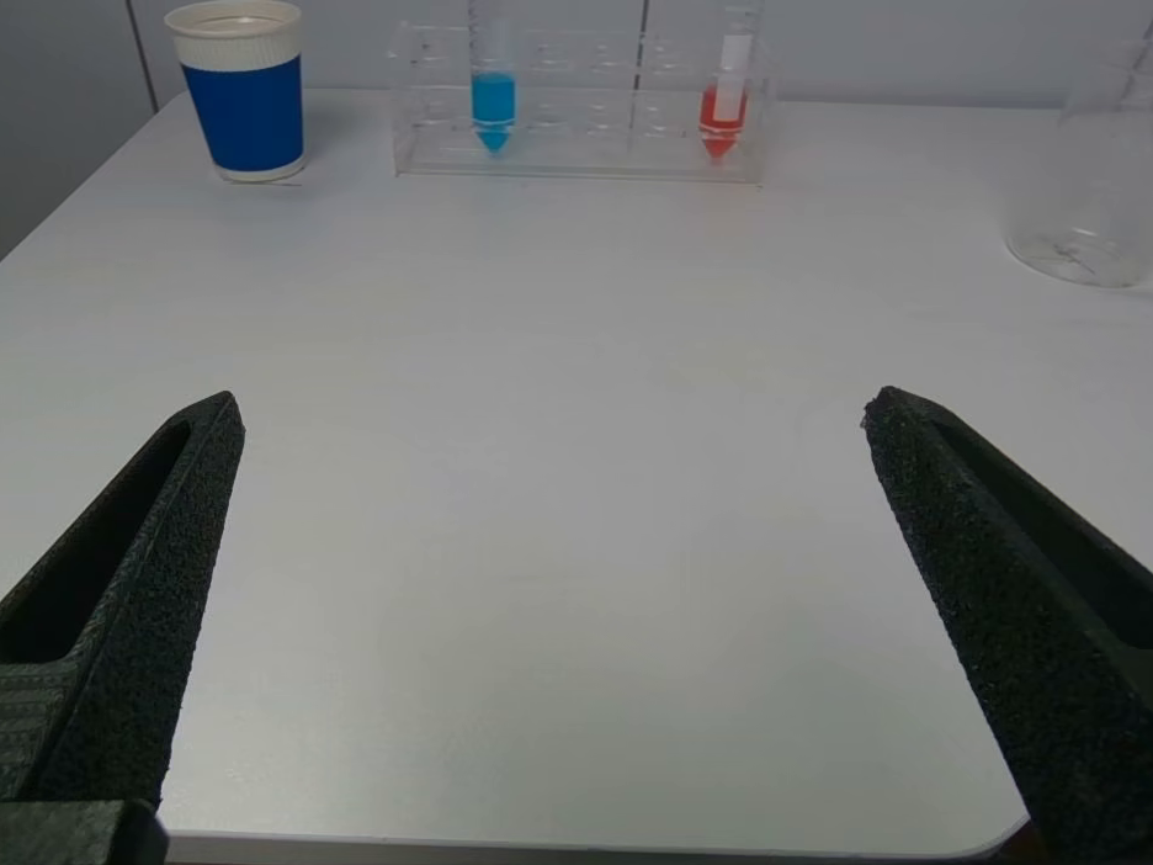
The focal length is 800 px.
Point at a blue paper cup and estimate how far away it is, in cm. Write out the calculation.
Position in the image: (244, 88)
Edge pixels: (187, 92), (301, 89)
Size in the image = sqrt((301 - 187)^2 + (92 - 89)^2) = 114 px
True size ≈ 6.7 cm
Distance from the camera = focal length * true size / size in the image = 800 * 6.7 / 114 = 47.0 cm
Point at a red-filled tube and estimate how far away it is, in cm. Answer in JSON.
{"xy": [721, 118], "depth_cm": 50.6}
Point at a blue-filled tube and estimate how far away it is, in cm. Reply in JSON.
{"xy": [494, 105], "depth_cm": 50.0}
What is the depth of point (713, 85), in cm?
50.5
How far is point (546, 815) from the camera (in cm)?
21.2
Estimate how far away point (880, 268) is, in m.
0.43
